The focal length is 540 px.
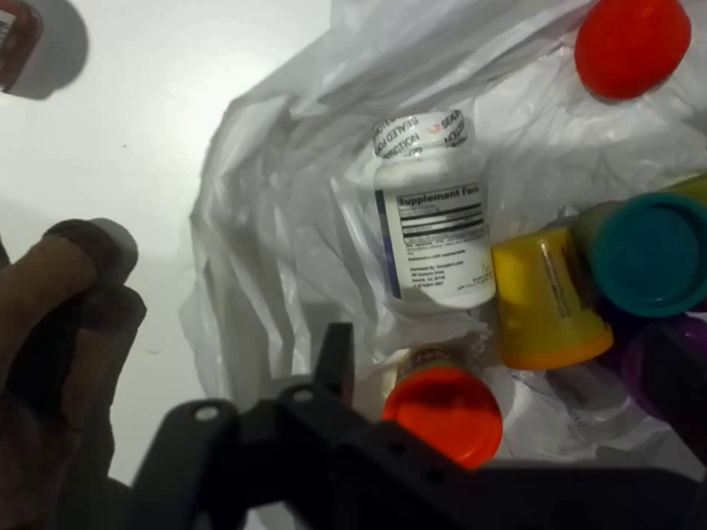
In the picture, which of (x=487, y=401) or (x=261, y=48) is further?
(x=261, y=48)

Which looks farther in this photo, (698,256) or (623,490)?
(698,256)

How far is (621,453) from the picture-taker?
0.871 ft

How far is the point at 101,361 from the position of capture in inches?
10.55

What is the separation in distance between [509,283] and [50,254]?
0.198m

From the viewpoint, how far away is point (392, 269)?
0.230 meters

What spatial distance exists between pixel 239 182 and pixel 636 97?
171mm

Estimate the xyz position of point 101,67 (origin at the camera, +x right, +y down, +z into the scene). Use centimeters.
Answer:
(-11.5, -9.1, 26.1)

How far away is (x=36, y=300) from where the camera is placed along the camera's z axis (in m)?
0.234

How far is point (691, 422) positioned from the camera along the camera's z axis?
0.127 meters

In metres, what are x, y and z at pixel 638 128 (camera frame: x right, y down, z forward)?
(0.132, -0.064, 0.241)

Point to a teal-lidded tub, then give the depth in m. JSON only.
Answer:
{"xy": [662, 253], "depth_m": 0.207}

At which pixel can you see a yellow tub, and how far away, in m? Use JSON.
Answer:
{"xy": [548, 302], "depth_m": 0.223}

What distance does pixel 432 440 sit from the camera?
22.4cm

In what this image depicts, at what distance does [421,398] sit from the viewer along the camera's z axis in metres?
0.222

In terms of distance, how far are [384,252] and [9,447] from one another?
17.9cm

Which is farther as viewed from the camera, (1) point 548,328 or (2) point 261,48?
(2) point 261,48

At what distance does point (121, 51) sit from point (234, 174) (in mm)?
128

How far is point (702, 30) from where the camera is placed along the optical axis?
223 mm

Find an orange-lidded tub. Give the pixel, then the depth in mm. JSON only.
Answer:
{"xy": [448, 416], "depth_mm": 221}

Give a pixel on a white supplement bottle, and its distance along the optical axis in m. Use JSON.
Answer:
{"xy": [437, 227], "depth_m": 0.215}
